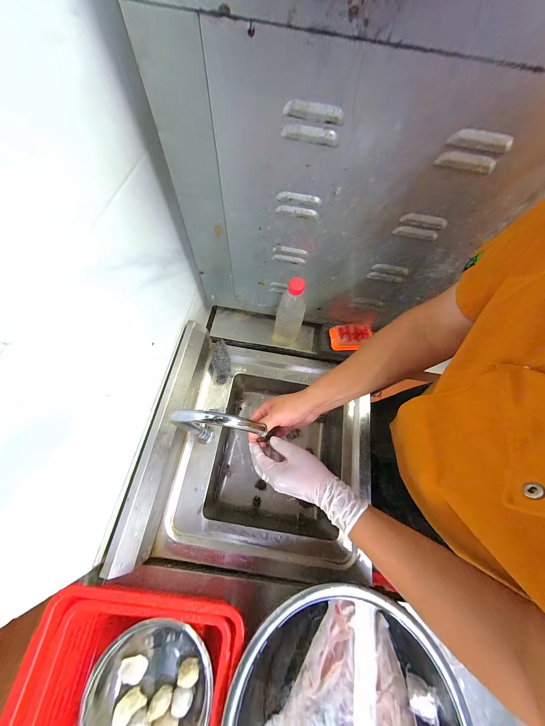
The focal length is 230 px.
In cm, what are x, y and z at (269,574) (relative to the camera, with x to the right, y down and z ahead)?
(-0.6, 43.2, 47.3)

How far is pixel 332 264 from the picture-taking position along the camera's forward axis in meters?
0.47

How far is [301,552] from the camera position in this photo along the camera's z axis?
494mm

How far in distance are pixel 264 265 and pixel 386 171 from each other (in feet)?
0.85

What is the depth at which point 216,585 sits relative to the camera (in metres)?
0.45

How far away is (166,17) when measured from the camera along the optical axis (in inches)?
9.18

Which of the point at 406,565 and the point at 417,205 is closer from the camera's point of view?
the point at 406,565

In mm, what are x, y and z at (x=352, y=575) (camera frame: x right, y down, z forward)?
(163, 434, 474)

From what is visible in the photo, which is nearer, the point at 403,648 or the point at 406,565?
the point at 406,565

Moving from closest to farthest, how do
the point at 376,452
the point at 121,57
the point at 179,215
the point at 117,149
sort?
1. the point at 121,57
2. the point at 117,149
3. the point at 179,215
4. the point at 376,452

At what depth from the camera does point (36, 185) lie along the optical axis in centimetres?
34.6

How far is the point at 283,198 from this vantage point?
0.37 m

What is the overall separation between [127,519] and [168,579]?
157 millimetres

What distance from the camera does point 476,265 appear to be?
0.958 ft

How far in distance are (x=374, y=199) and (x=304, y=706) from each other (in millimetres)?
772

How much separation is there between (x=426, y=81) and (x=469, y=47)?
0.112 ft

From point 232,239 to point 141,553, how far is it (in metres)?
0.62

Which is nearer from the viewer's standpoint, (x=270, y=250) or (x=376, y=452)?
(x=270, y=250)

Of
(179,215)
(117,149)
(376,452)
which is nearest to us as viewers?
(117,149)

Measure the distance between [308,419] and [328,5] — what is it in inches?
19.38

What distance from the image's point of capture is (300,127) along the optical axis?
288 millimetres

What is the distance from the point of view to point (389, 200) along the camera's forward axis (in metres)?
0.35

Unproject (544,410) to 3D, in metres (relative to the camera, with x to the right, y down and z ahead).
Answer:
(0.211, 0.037, 0.180)
